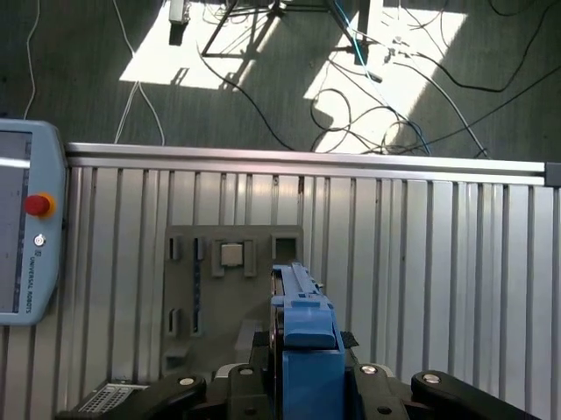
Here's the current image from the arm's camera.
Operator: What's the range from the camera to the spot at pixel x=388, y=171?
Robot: 53.7 cm
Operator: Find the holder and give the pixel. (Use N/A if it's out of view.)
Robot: x=218, y=306
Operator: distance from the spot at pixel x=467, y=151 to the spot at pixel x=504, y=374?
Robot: 108.8 cm
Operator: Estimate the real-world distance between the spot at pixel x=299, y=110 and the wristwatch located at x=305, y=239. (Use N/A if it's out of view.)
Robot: N/A
